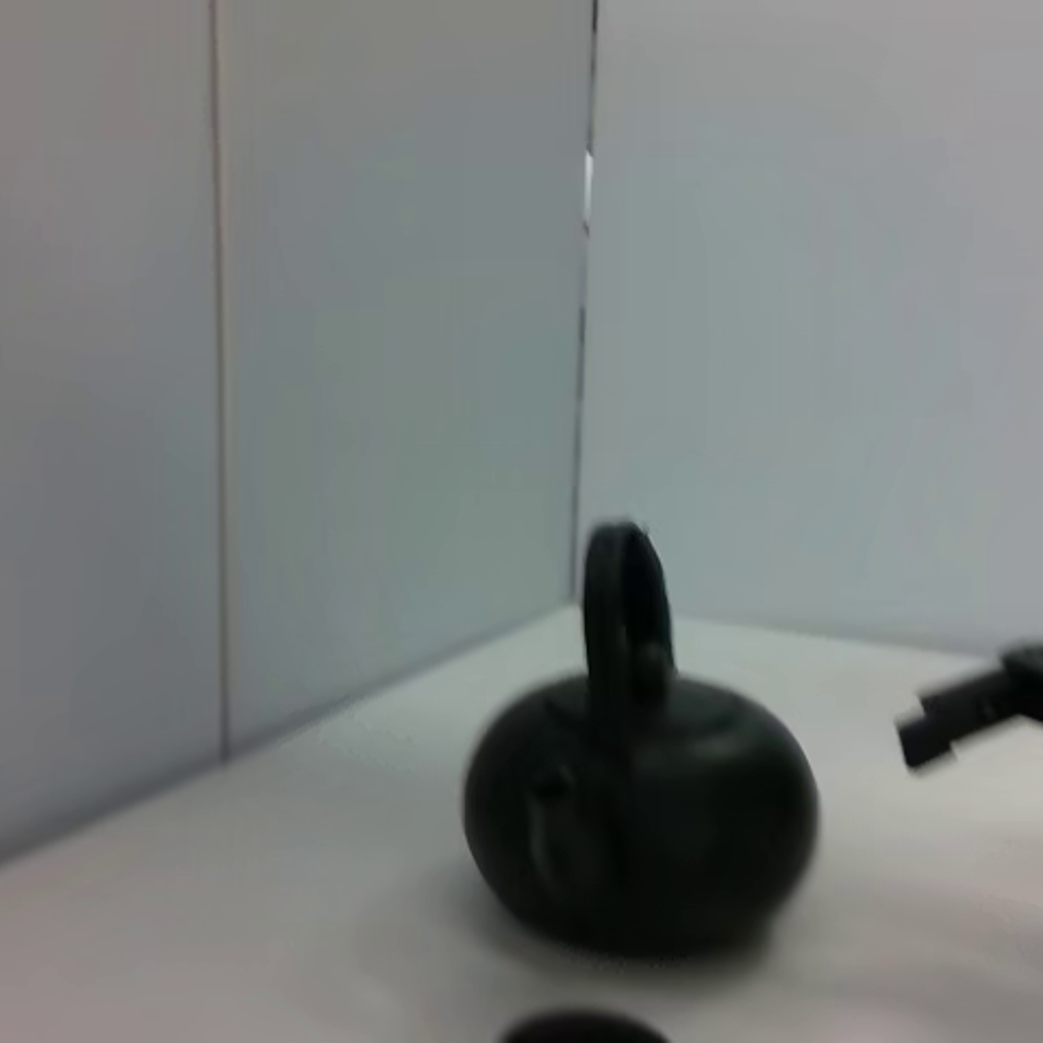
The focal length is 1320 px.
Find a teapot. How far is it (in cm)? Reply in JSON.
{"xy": [642, 802], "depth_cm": 45.5}
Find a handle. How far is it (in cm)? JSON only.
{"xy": [626, 618], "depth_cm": 49.8}
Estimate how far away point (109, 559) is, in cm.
60.3
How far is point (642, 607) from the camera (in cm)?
50.9
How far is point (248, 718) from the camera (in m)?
0.70
